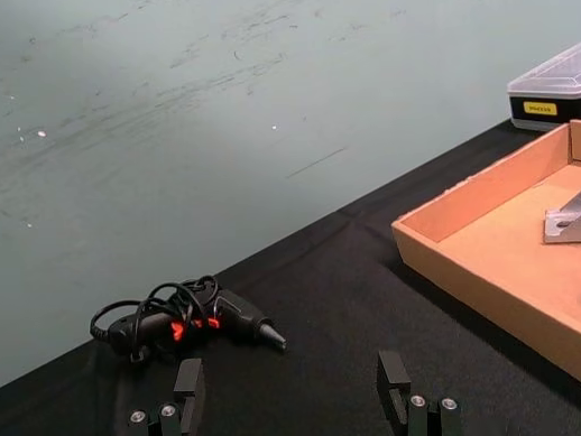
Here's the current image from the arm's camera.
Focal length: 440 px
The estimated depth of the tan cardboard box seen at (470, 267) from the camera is 28.5 centimeters.
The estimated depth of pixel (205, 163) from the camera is 70.4 centimeters.
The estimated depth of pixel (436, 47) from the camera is 77.2 centimeters.
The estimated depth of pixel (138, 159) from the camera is 66.6 centimeters.
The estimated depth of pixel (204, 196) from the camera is 72.4 centimeters.
